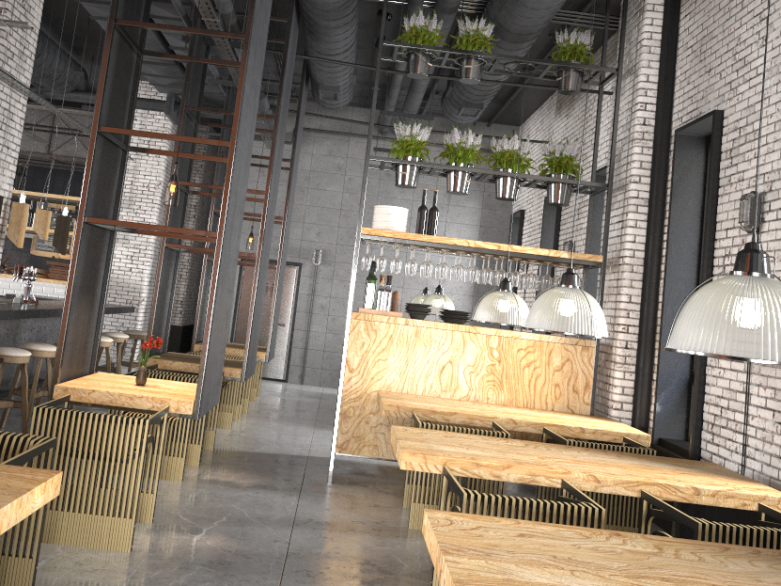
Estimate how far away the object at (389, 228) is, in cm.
805.0
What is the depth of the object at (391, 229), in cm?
804.7
